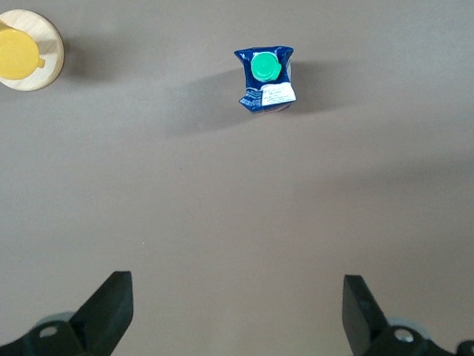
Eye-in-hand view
(1) Would the green cap at pixel x=267, y=67 go between two walls 3.1 in apart?
1. No
2. Yes
Solution: 2
(2) Guess how far the green cap at pixel x=267, y=67 is from the lens.
1. 15.8 in
2. 32.6 in
Solution: 1
